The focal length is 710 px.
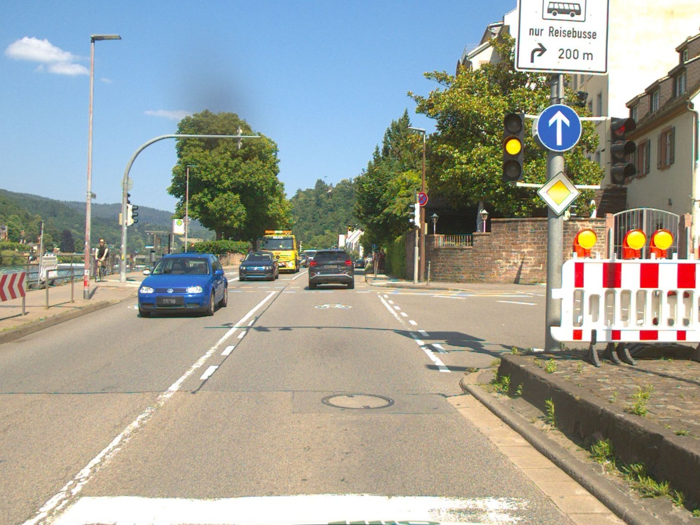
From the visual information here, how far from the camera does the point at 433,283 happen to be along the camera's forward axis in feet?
87.3

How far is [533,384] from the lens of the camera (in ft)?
22.8

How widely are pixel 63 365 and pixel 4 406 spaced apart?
2.46 m

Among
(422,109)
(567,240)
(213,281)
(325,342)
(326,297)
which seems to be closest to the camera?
(325,342)

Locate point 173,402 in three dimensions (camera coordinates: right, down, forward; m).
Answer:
(-1.76, 1.34, 7.07)

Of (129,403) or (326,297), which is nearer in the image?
(129,403)

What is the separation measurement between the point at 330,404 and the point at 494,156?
78.7 feet

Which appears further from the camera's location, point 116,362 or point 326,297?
point 326,297

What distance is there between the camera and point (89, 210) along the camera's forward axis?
65.8 feet

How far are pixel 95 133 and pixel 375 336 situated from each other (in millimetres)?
11919

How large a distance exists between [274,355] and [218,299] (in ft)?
24.6

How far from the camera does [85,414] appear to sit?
6692 mm

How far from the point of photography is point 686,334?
7455 mm

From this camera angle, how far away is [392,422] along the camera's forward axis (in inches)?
250

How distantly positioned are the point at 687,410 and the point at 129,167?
28892 millimetres

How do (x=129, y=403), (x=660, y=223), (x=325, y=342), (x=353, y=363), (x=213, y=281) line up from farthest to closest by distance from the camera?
(x=660, y=223), (x=213, y=281), (x=325, y=342), (x=353, y=363), (x=129, y=403)

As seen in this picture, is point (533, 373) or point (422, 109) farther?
point (422, 109)

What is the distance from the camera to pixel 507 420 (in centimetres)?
670

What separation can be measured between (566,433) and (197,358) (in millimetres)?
5741

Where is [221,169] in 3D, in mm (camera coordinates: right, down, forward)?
(-14337, -9868, 78607)

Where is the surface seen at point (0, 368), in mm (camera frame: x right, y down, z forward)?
(-4594, 1326, 9263)

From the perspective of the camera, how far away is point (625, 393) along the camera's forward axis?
18.7 feet

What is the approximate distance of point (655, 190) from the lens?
104 ft
